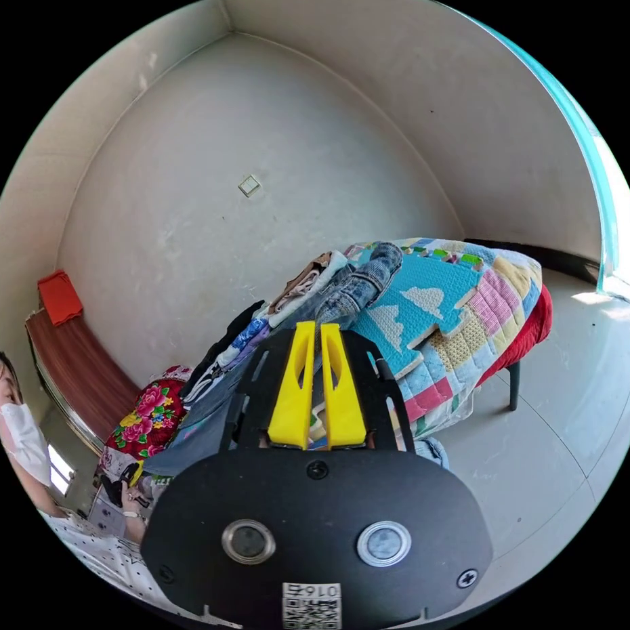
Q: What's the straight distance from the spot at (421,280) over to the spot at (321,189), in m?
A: About 1.033 meters
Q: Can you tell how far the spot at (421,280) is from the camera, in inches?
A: About 11.8 inches
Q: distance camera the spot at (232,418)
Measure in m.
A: About 0.062 meters
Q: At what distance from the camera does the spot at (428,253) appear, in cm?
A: About 35.9 centimeters
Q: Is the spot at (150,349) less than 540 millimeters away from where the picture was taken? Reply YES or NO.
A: NO
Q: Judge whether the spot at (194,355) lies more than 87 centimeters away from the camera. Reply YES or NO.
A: YES
